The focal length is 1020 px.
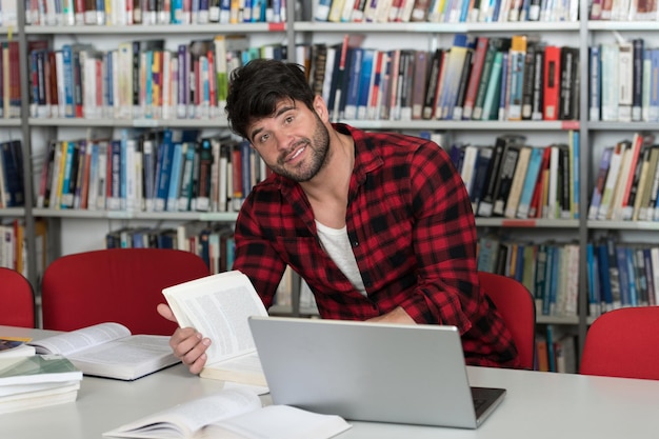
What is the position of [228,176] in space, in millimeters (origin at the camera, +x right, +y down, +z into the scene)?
(-372, -160, 3773)

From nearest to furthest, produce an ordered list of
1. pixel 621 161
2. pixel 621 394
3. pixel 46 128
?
1. pixel 621 394
2. pixel 621 161
3. pixel 46 128

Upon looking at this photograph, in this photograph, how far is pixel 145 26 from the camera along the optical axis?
12.3 ft

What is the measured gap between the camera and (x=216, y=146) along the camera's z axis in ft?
12.4

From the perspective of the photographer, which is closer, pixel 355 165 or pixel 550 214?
pixel 355 165

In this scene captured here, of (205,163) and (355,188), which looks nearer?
(355,188)

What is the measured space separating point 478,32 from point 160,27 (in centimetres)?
116

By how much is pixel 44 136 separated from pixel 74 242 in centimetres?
45

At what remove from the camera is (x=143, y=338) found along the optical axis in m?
2.17

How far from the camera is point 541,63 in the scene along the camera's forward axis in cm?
343

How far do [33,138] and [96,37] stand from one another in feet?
1.57

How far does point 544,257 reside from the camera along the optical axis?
355 cm

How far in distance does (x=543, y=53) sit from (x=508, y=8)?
0.63ft

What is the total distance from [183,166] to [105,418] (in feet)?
7.24

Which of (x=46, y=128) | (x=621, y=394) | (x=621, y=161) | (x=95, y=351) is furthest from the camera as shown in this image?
(x=46, y=128)

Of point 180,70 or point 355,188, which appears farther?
point 180,70

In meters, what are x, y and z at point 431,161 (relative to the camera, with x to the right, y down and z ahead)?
(0.22, -0.12, 2.20)

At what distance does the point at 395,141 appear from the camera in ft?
7.48

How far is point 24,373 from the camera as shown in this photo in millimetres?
1739

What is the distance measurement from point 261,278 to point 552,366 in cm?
169

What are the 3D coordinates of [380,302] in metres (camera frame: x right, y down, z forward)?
(0.11, 0.19, 2.28)

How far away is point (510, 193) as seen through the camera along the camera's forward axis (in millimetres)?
3518

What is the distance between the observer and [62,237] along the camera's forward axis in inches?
167
